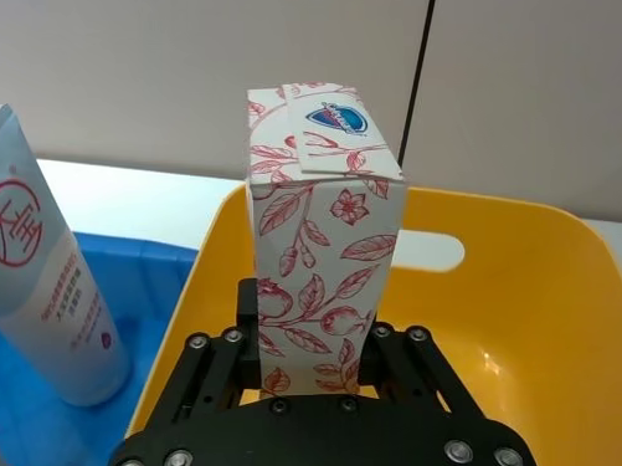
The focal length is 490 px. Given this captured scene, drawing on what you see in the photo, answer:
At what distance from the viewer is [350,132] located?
0.123 metres

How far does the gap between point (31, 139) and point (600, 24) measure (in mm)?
485

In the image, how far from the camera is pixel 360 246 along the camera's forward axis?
0.379 ft

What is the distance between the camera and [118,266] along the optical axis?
29.1 centimetres

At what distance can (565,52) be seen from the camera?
1.191 feet

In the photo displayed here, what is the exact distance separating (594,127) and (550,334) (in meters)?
0.213

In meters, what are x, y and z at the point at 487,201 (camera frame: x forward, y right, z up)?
(0.259, 0.092, 0.016)

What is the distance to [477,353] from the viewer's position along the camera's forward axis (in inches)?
12.70

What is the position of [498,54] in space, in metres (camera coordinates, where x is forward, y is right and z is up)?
(0.367, 0.138, 0.133)

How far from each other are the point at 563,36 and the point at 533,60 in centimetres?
2.3

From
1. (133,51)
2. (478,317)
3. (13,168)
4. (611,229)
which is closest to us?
(13,168)

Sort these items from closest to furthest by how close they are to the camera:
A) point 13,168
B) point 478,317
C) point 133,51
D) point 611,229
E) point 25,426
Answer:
point 13,168
point 25,426
point 478,317
point 133,51
point 611,229

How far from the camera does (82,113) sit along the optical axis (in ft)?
1.412

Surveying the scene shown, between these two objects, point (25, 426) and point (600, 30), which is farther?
point (600, 30)

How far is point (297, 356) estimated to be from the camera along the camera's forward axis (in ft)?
0.463

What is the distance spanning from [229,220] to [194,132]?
0.651ft

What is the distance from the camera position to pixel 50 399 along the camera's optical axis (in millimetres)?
286

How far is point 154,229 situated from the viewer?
1.308ft

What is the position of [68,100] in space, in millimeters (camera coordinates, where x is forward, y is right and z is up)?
(421, -215, 118)

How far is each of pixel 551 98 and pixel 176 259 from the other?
1.019 feet

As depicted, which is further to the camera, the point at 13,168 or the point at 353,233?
the point at 13,168

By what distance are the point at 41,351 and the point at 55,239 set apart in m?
0.055

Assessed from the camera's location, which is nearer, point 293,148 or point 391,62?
point 293,148
